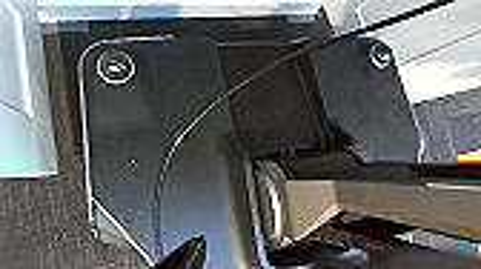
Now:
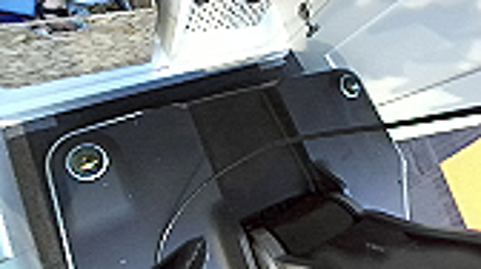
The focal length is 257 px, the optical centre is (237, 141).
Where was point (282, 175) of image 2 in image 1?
[295, 126]
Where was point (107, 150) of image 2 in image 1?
[135, 61]
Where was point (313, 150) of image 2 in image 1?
[331, 107]
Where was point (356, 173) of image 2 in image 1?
[370, 138]
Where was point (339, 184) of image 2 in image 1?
[351, 140]
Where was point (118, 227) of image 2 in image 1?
[134, 132]
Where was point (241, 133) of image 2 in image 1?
[263, 80]
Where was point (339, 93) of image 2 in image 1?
[367, 60]
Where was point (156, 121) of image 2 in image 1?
[184, 47]
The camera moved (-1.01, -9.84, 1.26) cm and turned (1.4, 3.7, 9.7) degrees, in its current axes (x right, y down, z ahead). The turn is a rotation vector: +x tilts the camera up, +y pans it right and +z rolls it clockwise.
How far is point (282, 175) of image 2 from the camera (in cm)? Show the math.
Same point in image 1: (295, 126)
Lens distortion: small
With the camera's turn undone = (295, 126) rotated by (-1.4, -3.7, -9.7) degrees = (275, 124)
Shift in y = 124 - 175 = -51 px
Pixels from centre = 124 - 141 = -17 px
Depth = (focal length × move down - pixels from centre × move ahead) / shift = (257 × (-9.84) - (-17) × 1.26) / (-51) = (-2528.88 - (-21.42)) / (-51) = -2507.46 / (-51) = 49.2 cm
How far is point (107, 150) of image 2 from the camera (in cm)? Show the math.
Same point in image 1: (135, 61)
Lens distortion: small
With the camera's turn undone = (135, 61) rotated by (-1.4, -3.7, -9.7) degrees = (104, 86)
Shift in y = 86 - 150 = -64 px
Pixels from centre = 86 - 141 = -55 px
Depth = (focal length × move down - pixels from centre × move ahead) / shift = (257 × (-9.84) - (-55) × 1.26) / (-64) = (-2528.88 - (-69.3)) / (-64) = -2459.58 / (-64) = 38.4 cm
